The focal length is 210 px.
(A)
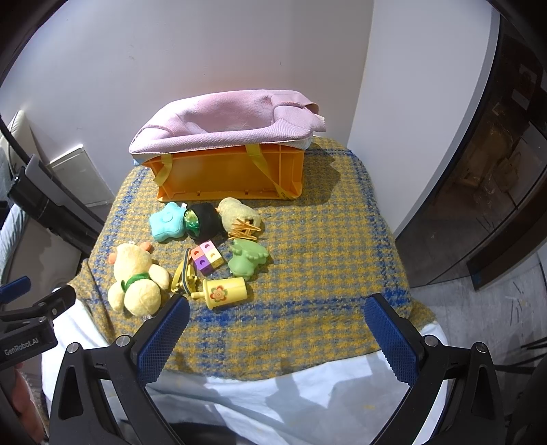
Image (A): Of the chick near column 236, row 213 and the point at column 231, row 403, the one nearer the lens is the point at column 231, row 403.
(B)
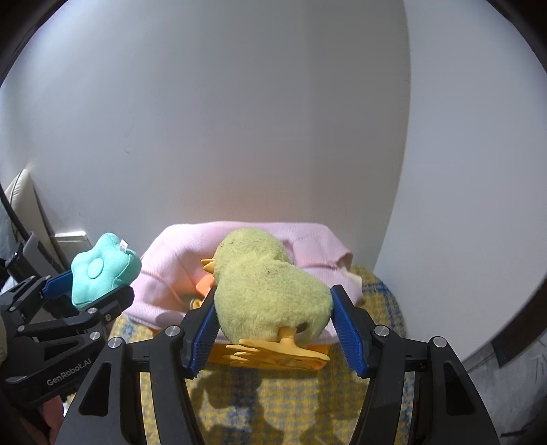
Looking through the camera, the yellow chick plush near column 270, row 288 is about 8.4cm away.
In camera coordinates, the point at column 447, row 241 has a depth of 23.5cm.
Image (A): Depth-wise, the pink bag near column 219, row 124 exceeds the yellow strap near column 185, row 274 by 11.1cm.
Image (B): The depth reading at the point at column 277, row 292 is 8.3cm.
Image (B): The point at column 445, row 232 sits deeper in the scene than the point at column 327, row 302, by 14.8cm.
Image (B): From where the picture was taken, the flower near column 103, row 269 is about 12.7cm away.
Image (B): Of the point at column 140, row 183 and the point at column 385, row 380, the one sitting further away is the point at column 140, row 183.
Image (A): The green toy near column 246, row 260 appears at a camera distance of 28.9cm.
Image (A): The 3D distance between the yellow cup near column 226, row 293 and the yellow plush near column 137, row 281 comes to 13.3cm.
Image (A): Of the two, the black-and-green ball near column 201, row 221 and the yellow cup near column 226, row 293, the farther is the black-and-green ball.
